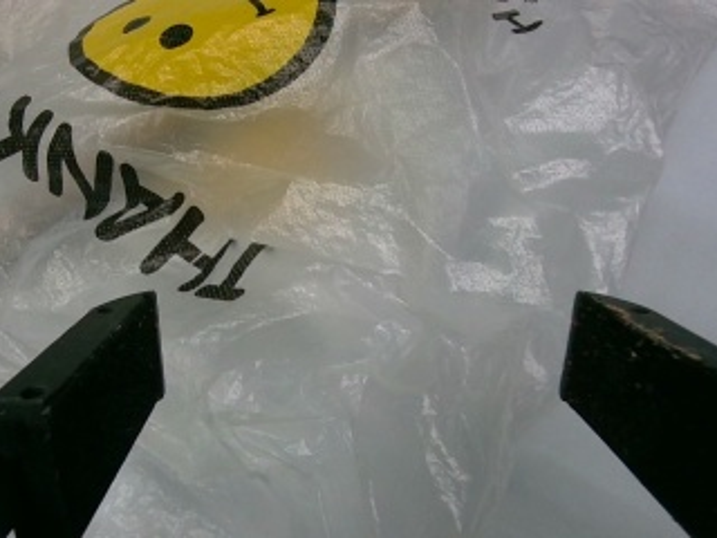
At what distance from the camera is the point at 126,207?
0.563ft

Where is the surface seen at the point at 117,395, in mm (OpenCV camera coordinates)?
(-37, 19, 71)

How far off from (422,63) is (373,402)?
0.496ft

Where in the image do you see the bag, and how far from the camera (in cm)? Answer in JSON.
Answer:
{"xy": [321, 258], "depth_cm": 15.9}

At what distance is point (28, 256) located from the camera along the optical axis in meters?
0.163

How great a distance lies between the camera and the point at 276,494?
13.1 centimetres

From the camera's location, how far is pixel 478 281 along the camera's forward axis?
15.8 cm

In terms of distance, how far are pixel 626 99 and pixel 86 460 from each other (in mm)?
219

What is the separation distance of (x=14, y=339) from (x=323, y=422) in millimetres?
105

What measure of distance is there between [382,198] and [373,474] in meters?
0.089

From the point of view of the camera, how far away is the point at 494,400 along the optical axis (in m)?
0.142

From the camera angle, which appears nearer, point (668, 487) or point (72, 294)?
point (668, 487)

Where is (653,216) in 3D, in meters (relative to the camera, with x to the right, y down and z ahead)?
(0.098, -0.018, 0.173)

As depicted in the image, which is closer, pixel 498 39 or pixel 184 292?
pixel 184 292

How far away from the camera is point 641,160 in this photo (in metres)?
0.186

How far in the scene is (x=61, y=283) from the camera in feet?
0.518

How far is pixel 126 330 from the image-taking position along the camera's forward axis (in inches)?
2.92

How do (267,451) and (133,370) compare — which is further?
(267,451)
